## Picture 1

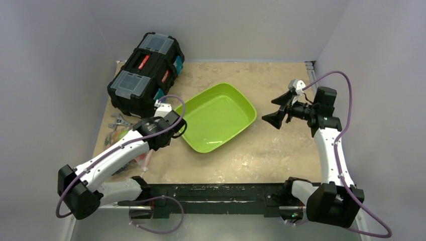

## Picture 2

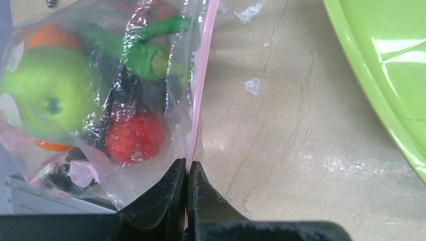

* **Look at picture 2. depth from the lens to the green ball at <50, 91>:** 198 millimetres.
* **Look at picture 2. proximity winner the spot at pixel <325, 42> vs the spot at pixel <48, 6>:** The spot at pixel <325, 42>.
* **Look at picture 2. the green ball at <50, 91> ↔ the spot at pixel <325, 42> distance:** 241 millimetres.
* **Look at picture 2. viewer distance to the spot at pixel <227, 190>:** 298 millimetres.
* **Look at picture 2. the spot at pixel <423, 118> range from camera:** 227 millimetres.
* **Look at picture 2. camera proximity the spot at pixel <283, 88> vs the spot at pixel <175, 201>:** The spot at pixel <175, 201>.
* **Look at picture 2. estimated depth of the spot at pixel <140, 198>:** 86 millimetres.
